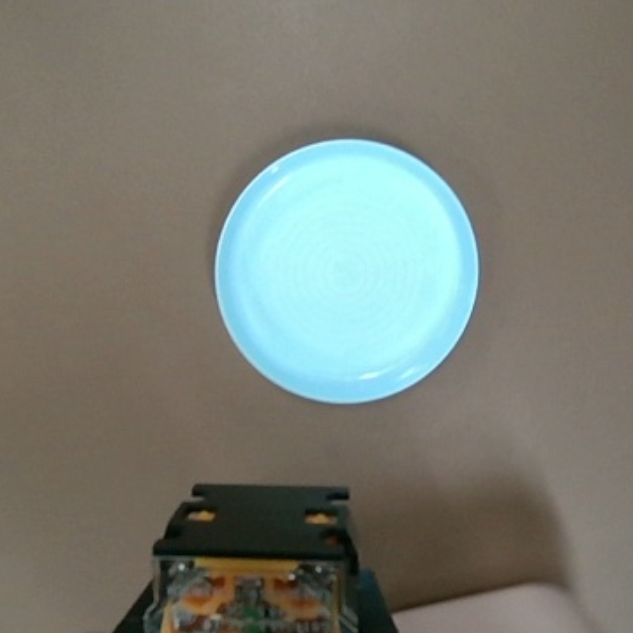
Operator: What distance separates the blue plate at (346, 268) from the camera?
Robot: 0.497 m, roughly.
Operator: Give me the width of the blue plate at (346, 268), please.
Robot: I'd put it at 0.187 m.
